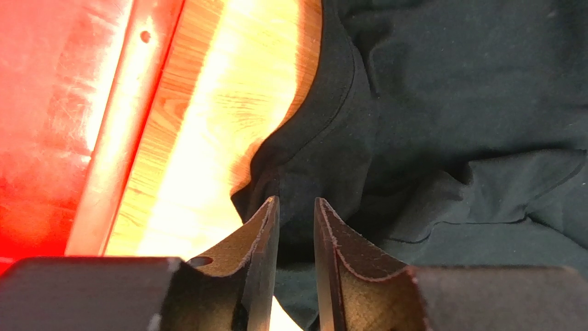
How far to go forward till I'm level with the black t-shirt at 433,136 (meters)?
Approx. 0.088 m.
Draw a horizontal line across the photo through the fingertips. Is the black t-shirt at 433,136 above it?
Yes.
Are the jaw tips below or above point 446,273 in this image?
Above.
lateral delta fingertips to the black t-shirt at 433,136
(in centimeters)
10.6 cm right.
